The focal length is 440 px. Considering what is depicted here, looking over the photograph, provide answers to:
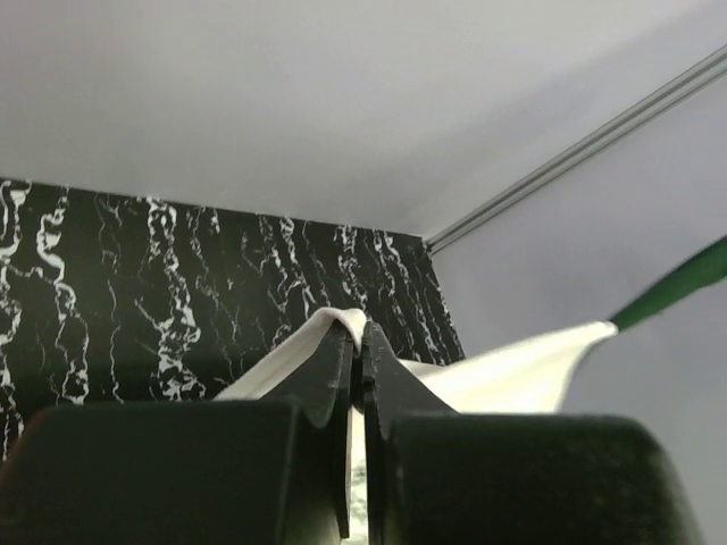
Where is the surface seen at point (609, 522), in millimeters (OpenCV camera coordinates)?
(16, 17, 29)

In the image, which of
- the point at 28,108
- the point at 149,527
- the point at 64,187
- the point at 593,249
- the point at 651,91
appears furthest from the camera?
the point at 593,249

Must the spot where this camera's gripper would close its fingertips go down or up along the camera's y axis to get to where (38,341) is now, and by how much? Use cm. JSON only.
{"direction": "down", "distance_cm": 4.9}

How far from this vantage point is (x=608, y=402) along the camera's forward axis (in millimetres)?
802

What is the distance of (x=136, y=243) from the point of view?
581 millimetres

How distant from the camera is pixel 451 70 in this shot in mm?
554

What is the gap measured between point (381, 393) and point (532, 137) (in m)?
0.783

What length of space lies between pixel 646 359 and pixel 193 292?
0.752 meters

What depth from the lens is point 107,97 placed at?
452mm

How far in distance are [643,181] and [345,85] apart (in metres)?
0.569

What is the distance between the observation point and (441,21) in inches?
18.85

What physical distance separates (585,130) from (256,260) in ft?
2.039

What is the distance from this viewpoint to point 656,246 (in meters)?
0.757

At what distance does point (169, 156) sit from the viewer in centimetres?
55.7

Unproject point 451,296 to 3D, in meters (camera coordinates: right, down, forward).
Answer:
(0.200, 0.047, 1.027)

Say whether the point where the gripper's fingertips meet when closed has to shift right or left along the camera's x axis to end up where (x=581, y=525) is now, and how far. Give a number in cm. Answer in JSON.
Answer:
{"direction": "right", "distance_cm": 1.6}

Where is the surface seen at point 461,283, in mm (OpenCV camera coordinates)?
(223, 15, 1026)

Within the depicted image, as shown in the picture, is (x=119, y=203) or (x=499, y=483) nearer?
(x=499, y=483)

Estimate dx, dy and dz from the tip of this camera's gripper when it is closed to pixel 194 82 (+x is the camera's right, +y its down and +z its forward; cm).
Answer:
(-17.8, -22.5, 31.5)

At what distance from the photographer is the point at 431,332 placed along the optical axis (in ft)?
2.966

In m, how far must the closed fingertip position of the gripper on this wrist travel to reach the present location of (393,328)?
0.692

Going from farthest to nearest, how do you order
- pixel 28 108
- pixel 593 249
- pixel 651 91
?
pixel 593 249 → pixel 651 91 → pixel 28 108

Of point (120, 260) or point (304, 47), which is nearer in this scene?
point (304, 47)

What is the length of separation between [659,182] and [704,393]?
1.171 feet

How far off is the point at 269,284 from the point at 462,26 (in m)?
0.439

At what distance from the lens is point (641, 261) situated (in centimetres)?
77.2

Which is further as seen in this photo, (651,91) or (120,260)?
(651,91)
